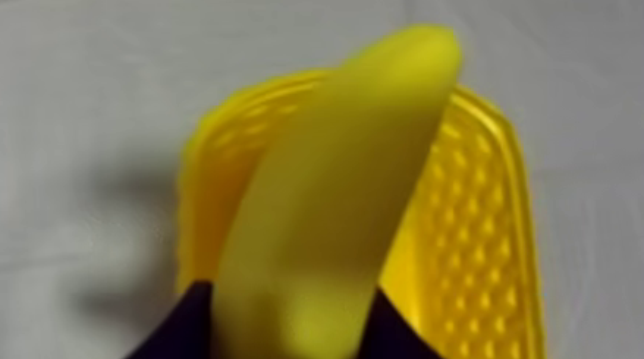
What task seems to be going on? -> Moving a banana into or out of a basket
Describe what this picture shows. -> A blurry yellow banana-shaped object is held between dark gripper fingers over a yellow textured plastic basket on a pale grey surface.
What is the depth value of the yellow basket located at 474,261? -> 33.2cm
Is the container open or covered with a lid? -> Open, with no lid
